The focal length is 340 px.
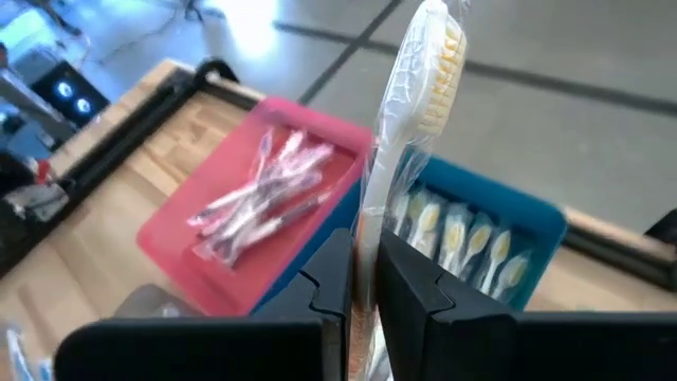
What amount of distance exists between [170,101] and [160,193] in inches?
7.74

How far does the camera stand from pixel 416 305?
6.4 centimetres

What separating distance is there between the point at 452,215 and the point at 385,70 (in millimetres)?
1601

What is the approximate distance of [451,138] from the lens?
147.5 centimetres

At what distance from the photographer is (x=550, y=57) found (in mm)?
1560

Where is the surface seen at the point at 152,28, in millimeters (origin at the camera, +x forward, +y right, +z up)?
(2916, -1577, 1357)

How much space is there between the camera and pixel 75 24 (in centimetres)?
342.5

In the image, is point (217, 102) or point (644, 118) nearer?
point (217, 102)

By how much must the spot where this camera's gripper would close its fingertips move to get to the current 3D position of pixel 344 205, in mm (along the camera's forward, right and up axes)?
(251, -4, -1)

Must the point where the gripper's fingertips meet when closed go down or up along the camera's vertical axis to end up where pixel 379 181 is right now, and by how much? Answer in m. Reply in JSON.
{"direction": "up", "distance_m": 0.020}

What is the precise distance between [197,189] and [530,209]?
0.37 meters

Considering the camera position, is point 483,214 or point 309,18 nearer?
point 483,214

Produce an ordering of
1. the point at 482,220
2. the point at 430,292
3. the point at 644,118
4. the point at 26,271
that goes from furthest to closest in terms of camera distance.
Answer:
the point at 644,118 > the point at 26,271 > the point at 482,220 > the point at 430,292

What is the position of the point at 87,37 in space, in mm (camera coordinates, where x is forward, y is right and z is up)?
(3176, -2332, 1392)

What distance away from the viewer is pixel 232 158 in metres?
0.46

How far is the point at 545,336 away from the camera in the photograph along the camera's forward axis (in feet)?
0.12

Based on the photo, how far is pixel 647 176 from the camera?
45.71 inches

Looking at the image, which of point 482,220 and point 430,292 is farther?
point 482,220

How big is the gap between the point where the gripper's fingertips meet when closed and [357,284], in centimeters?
2.2

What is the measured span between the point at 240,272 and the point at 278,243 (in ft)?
0.18

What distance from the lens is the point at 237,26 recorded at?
8.284 feet

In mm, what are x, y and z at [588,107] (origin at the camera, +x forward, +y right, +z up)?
(1367, 1006, 319)

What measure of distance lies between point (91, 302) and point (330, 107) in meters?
1.46

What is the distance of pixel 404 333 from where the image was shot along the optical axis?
72mm

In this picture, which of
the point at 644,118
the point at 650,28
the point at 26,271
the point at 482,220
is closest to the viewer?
the point at 482,220

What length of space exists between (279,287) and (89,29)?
13.575 feet

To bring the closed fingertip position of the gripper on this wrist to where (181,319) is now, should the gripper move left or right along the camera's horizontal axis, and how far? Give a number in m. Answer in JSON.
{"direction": "left", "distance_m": 0.027}
